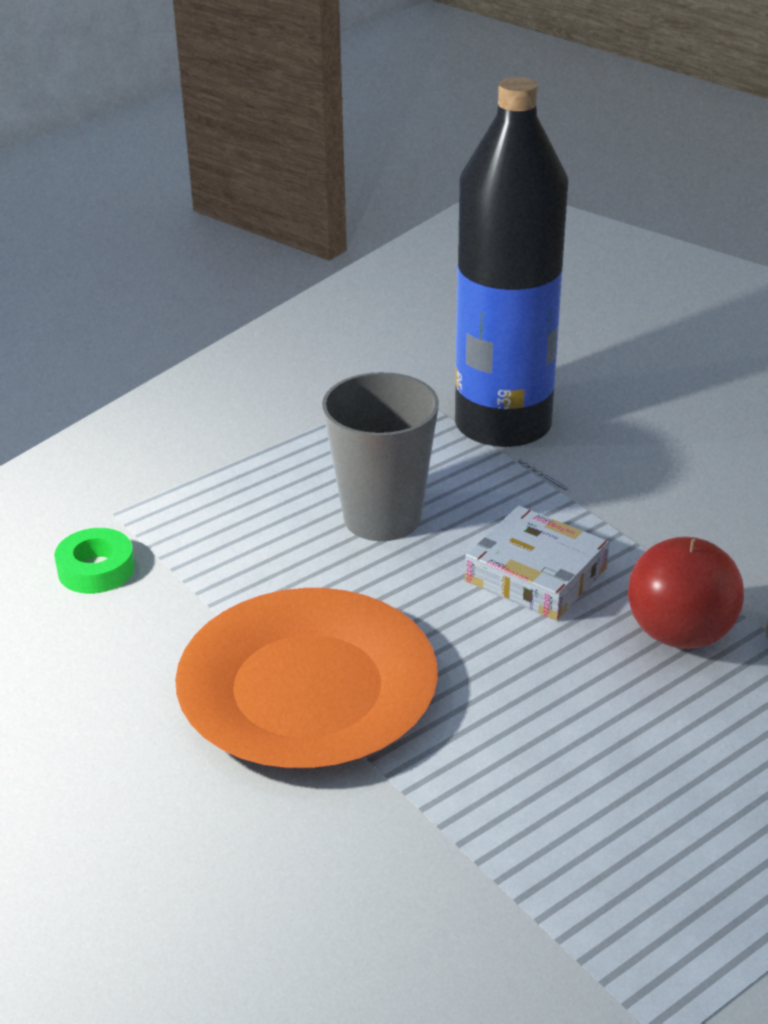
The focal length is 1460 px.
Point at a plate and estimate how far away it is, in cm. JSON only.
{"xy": [306, 677], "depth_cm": 104.6}
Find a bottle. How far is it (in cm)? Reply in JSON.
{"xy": [509, 275], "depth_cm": 118.5}
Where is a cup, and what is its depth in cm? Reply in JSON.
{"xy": [381, 461], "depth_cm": 111.9}
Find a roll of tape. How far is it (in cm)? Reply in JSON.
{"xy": [94, 572], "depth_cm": 112.2}
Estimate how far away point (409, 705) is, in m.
1.008
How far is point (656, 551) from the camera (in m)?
1.051
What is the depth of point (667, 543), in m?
1.055
